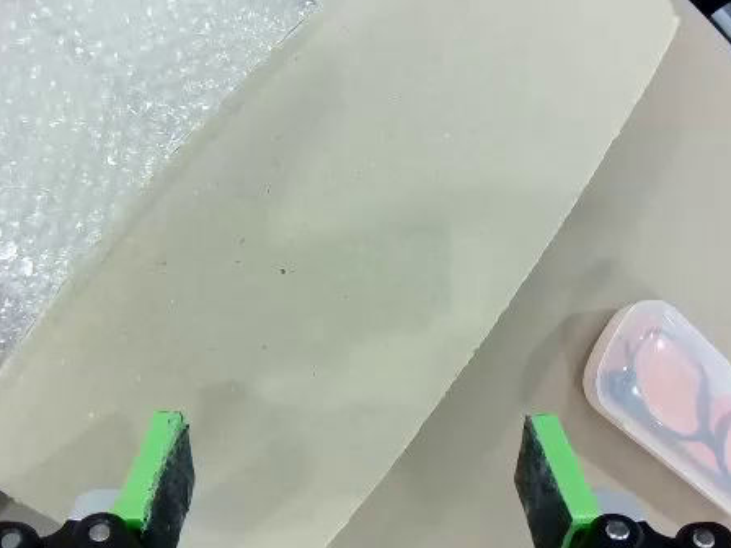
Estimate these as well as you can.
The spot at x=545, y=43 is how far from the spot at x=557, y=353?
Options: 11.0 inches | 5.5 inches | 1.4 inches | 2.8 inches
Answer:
5.5 inches
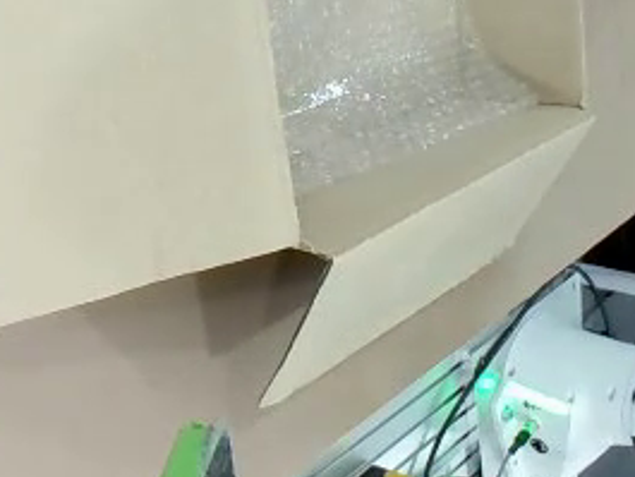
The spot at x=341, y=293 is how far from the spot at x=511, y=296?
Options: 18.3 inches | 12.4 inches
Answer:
12.4 inches
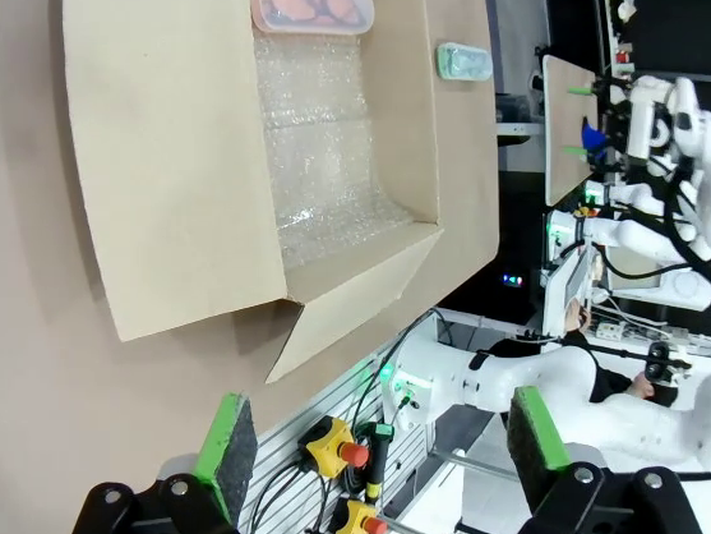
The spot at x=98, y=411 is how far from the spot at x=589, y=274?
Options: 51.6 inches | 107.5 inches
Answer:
107.5 inches
